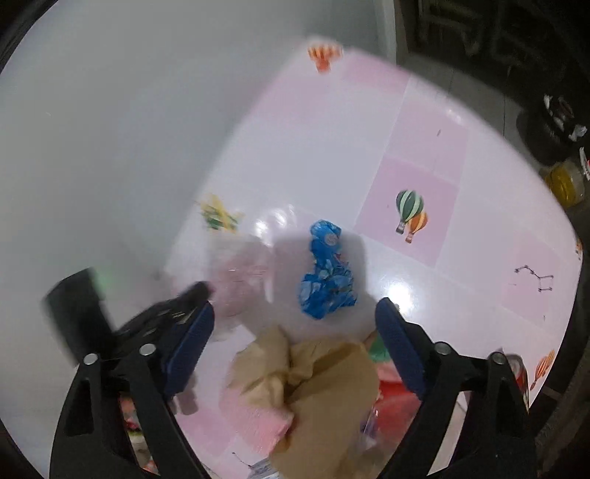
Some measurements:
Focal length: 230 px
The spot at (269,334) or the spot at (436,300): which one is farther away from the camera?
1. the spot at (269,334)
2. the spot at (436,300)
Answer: 1
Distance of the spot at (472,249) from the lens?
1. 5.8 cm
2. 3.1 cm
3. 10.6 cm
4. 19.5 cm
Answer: 4
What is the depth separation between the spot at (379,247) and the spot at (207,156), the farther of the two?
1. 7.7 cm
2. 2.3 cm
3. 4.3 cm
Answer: 1
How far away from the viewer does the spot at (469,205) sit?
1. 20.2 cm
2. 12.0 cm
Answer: 1
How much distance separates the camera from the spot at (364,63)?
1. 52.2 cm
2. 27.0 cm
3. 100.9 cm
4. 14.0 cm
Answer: 2
